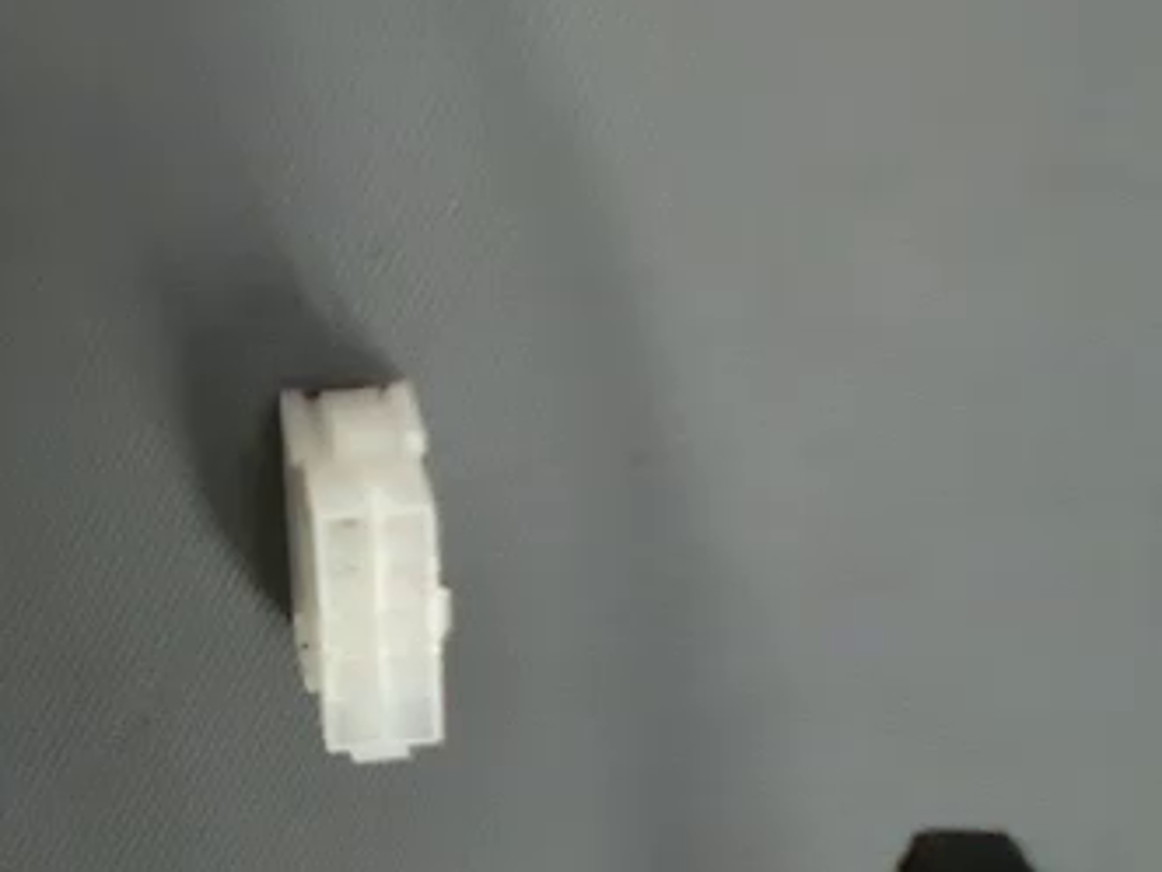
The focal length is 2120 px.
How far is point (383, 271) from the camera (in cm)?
18.7
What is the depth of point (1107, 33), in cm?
18.5
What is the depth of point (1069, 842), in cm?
21.5
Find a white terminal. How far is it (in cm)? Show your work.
Location: (362, 502)
Endpoints: (356, 389), (382, 756)
Size in the image = sqrt((382 - 356)^2 + (756 - 389)^2) = 368 px
Physical size ≈ 3.1 cm
Distance from the camera = focal length * physical size / size in the image = 2120 * 3.1 / 368 = 17.9 cm
